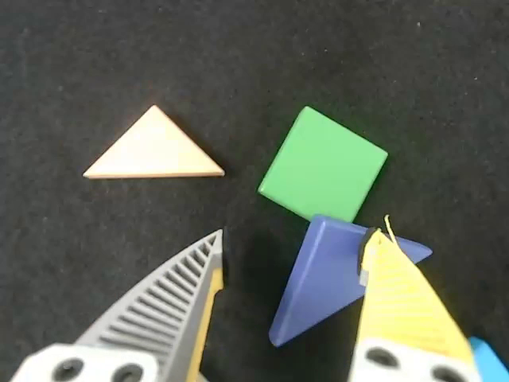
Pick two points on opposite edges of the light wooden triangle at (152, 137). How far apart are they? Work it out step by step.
Actual size ≈ 2.5 cm
Edge pixels: (152, 106), (153, 177)
Size in the image = sqrt((153 - 152)^2 + (177 - 106)^2) = 71 px
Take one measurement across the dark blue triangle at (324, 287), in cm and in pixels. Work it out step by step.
Actual size ≈ 2.4 cm
Edge pixels: (290, 275), (356, 299)
Size in the image = sqrt((356 - 290)^2 + (299 - 275)^2) = 70 px
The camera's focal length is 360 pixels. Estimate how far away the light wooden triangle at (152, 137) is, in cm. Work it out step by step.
Depth = focal length * actual size / size in the image = 360 * 2.5 / 71 = 12.7 cm
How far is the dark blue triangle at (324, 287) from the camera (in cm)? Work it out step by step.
Depth = focal length * actual size / size in the image = 360 * 2.4 / 70 = 12.3 cm
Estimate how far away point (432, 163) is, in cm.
12.9
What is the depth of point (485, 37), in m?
0.133
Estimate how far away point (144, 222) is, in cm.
12.9
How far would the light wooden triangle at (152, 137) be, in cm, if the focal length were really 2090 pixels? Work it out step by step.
Depth = focal length * actual size / size in the image = 2090 * 2.5 / 71 = 73.6 cm
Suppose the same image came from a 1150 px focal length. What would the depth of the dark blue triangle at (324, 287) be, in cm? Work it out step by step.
Depth = focal length * actual size / size in the image = 1150 * 2.4 / 70 = 39.4 cm
